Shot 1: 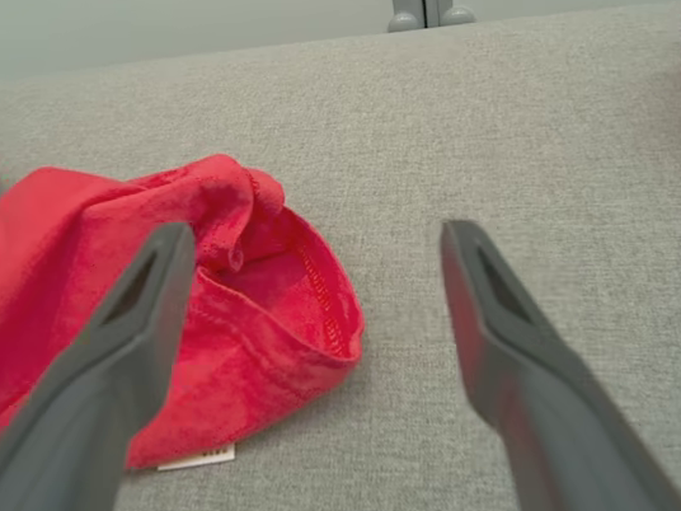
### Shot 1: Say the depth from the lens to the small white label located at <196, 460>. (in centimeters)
20.8 cm

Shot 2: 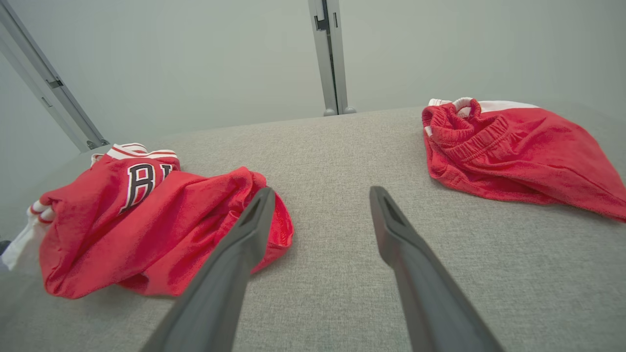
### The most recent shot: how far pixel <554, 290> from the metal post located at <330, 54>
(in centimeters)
70.6 cm

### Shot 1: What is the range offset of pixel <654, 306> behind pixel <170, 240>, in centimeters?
12.3 cm

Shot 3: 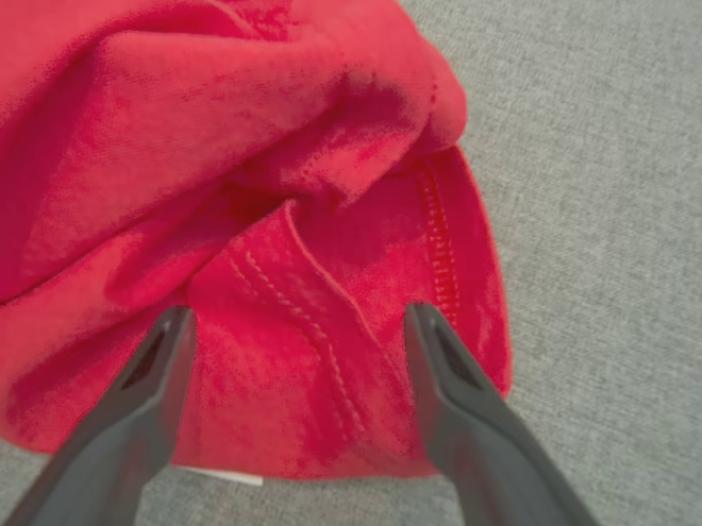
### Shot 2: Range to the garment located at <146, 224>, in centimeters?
19.6 cm

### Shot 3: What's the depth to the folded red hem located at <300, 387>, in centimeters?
10.9 cm

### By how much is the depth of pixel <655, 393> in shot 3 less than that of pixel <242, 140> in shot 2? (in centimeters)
27.7 cm

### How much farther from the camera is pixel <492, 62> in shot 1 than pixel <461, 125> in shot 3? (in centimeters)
25.3 cm

